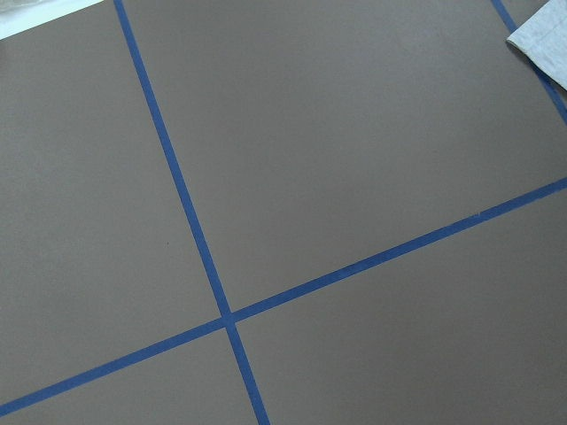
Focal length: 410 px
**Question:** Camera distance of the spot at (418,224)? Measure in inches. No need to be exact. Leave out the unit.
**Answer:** 16

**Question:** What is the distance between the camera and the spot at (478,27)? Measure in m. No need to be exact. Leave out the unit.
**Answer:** 0.46

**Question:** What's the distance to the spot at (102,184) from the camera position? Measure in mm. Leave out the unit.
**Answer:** 436

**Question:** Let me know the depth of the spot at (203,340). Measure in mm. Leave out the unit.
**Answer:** 397

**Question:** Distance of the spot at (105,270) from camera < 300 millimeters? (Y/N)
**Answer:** N

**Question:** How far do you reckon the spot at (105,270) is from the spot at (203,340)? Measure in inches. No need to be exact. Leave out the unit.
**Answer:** 5

